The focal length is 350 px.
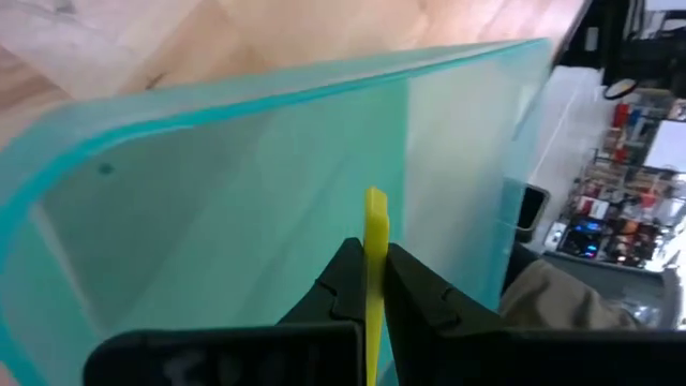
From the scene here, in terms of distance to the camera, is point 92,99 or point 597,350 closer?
point 597,350

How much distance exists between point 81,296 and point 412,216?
18.6cm

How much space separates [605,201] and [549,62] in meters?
5.262

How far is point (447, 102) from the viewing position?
227 millimetres

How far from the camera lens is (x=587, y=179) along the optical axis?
4709mm

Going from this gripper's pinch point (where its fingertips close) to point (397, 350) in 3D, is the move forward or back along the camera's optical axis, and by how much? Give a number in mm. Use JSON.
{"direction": "back", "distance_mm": 27}

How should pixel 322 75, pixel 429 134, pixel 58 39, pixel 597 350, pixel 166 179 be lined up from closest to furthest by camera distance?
pixel 597 350
pixel 58 39
pixel 166 179
pixel 322 75
pixel 429 134

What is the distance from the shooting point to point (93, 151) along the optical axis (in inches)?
3.61

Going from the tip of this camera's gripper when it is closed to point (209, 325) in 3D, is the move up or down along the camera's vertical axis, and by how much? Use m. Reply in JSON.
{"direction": "down", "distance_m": 0.033}

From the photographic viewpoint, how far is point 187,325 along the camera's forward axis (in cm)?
13.2

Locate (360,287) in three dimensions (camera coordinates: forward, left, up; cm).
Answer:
(7.4, -0.3, -1.9)

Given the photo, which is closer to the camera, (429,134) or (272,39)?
(272,39)

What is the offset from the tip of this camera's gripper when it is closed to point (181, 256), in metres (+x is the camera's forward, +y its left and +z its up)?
(0.011, 0.068, -0.002)

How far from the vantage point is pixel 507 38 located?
26.6cm

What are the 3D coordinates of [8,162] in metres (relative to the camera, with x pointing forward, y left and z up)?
(0.080, 0.079, 0.008)

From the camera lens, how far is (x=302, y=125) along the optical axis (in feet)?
0.469

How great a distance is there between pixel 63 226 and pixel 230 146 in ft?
0.173

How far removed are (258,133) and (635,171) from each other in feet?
18.736

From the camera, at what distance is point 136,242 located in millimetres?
108

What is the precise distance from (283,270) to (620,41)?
2.196ft

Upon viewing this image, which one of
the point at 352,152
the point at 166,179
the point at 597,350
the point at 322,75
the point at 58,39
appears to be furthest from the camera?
the point at 352,152

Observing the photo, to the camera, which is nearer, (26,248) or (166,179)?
(26,248)

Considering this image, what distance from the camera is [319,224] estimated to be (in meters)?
0.171

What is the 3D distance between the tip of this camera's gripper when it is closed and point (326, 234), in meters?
0.071

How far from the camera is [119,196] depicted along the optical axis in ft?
0.328

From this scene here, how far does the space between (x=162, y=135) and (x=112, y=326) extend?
2.51 inches

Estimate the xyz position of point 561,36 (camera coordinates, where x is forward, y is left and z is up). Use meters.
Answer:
(0.365, -0.228, 0.169)
